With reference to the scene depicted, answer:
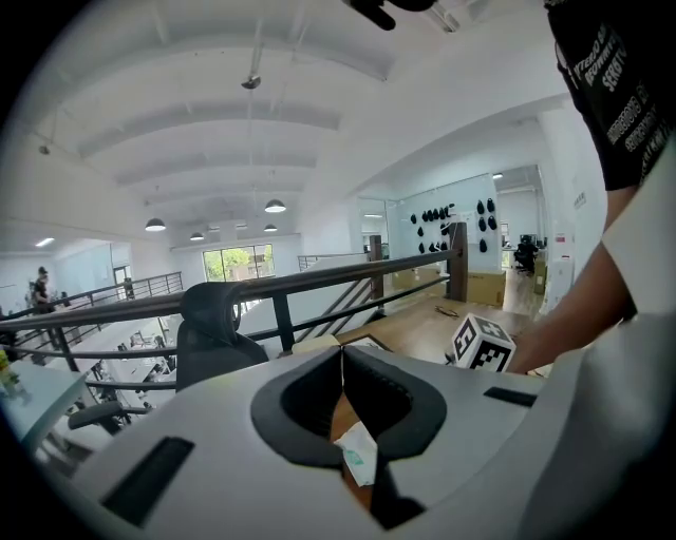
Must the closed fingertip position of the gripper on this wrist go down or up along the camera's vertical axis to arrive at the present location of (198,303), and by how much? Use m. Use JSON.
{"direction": "down", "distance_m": 0.056}

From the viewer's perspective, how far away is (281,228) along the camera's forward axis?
5.665m

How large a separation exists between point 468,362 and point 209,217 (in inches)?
274.14

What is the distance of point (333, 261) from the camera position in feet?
7.754

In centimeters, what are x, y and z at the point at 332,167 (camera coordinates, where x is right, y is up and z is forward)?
(-16.9, 224.6, 316.6)

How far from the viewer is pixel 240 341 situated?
34.0 cm

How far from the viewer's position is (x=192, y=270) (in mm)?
4684

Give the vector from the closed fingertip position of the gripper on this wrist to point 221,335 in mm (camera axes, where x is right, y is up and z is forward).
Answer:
(-317, -123, 233)

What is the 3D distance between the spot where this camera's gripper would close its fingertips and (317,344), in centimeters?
50.0

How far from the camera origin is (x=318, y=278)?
70.3 centimetres

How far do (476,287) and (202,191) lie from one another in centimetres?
719.2

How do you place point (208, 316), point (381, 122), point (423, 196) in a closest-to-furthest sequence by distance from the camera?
point (208, 316)
point (381, 122)
point (423, 196)

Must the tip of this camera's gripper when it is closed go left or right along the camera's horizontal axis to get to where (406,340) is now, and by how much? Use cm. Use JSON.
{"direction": "right", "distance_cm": 25.1}

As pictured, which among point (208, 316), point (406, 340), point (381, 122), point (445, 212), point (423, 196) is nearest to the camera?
point (208, 316)

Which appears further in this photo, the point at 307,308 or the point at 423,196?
the point at 423,196

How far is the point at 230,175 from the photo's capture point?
3490mm

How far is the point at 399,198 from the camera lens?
4.005 meters

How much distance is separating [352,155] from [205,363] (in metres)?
3.212

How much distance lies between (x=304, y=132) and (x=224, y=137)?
1.661m

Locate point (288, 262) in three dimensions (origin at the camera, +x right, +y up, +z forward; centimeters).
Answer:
(-192.3, 25.3, 585.9)

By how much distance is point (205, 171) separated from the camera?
9.550 ft

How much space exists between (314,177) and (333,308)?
368.5 cm

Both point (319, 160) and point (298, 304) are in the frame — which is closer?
point (298, 304)

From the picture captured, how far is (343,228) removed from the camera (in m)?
3.640

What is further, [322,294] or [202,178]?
[202,178]

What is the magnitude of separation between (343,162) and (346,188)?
0.534 m

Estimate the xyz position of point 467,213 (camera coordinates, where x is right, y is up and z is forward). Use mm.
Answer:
(2514, 1093, 2566)
